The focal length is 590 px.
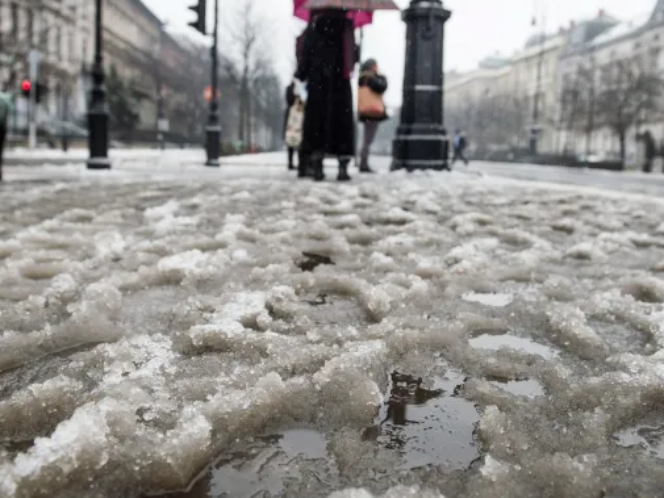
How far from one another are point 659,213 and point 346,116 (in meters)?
3.72

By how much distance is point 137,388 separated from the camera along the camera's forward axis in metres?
1.63

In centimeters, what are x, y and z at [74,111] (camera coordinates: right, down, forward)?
(-2043, -1095, 4679)

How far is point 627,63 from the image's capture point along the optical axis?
40146mm

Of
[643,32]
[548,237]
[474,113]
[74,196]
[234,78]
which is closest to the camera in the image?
[548,237]

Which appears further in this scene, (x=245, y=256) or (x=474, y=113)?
(x=474, y=113)

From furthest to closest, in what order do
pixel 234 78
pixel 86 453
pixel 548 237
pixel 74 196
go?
pixel 234 78, pixel 74 196, pixel 548 237, pixel 86 453

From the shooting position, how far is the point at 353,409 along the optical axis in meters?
1.58

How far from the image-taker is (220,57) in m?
42.8

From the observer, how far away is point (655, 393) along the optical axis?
172cm

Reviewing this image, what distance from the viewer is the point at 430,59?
1002 cm

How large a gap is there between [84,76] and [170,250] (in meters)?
51.3

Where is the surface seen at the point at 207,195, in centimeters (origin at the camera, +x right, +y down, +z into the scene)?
(-132, -57, 627)

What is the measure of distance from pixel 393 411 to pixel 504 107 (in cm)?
7056

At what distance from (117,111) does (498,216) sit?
149 feet

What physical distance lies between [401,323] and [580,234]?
279cm

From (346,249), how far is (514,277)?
1022 millimetres

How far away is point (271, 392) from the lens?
1622mm

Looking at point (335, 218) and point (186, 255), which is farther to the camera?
point (335, 218)

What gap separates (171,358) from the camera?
190 centimetres

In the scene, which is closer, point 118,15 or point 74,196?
point 74,196

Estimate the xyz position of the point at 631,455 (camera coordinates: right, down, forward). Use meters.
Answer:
(0.71, 0.49, 1.42)

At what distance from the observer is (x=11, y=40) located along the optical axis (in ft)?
92.8
